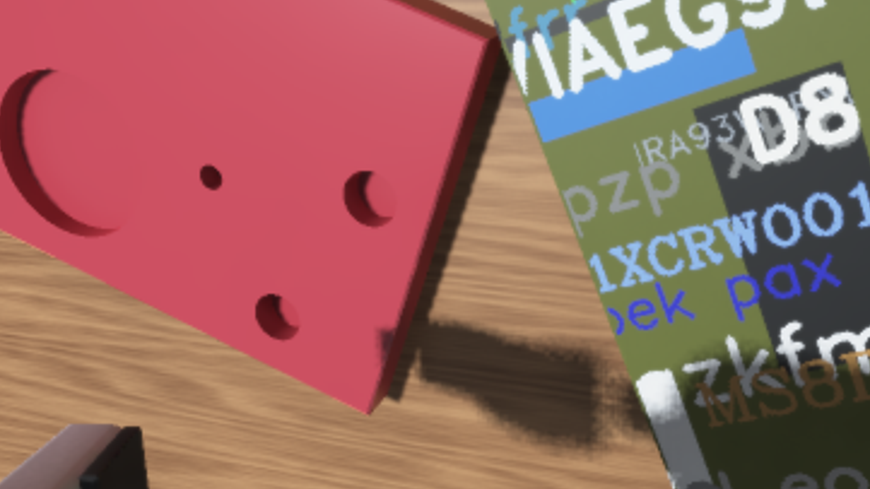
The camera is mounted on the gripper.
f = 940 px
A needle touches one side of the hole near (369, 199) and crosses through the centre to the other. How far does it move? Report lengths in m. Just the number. 0.010
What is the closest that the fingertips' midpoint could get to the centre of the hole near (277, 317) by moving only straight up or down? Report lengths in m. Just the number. 0.062
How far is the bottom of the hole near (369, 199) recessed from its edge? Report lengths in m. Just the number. 0.006
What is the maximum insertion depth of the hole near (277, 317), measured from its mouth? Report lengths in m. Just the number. 0.006
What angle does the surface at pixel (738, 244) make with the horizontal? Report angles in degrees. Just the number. 0
